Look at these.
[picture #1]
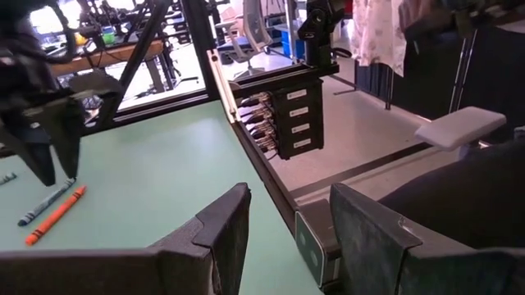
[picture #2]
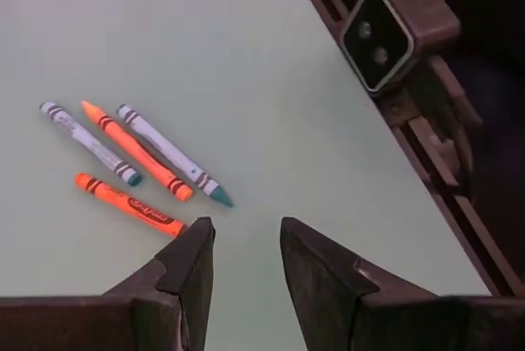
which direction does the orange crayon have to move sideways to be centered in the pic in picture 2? right
